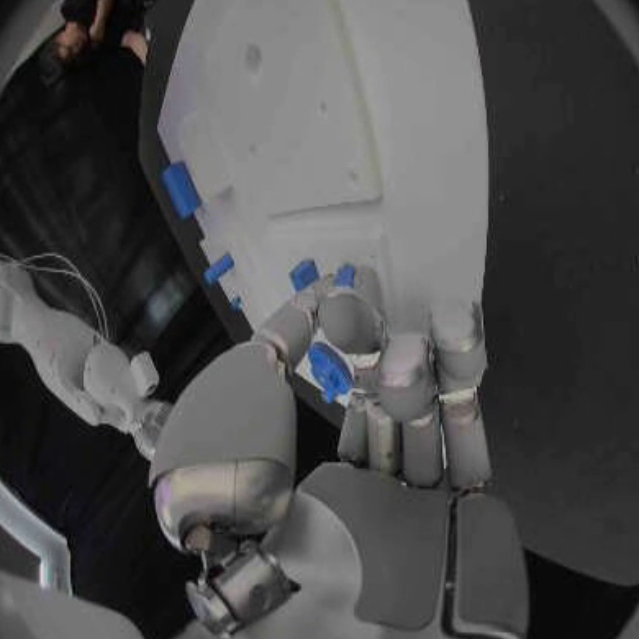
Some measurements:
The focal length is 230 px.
Input: How do the board near column 344, row 92 and the spot at pixel column 243, row 251 compare, which is closer to the camera? Tell me briefly.
Output: That's the board near column 344, row 92.
Input: does the spot at pixel column 490, row 398 sit closer to the lens than the spot at pixel column 369, row 126 does
Output: Nope
Input: How much distance separates the camera from the spot at pixel column 248, row 330? Tell me briefly.
Output: It's roughly 50.6 centimeters from the lens.
Input: Estimate the distance that separates the spot at pixel column 248, row 330 and the spot at pixel column 408, row 185. Tell me briefly.
Output: approx 46.7 centimeters
Input: The spot at pixel column 502, row 302 — depth? Tell me briefly.
Output: Roughly 8.9 centimeters.
Input: Find which of the spot at pixel column 292, row 210 and the spot at pixel column 408, row 185 lies farther from the camera. Tell me briefly.
Output: The spot at pixel column 292, row 210 is the more distant one.
Input: Could you work out the distance between the spot at pixel column 292, row 210 and the board near column 344, row 92? Tell me briefly.
Output: Estimated: 7.5 centimeters.
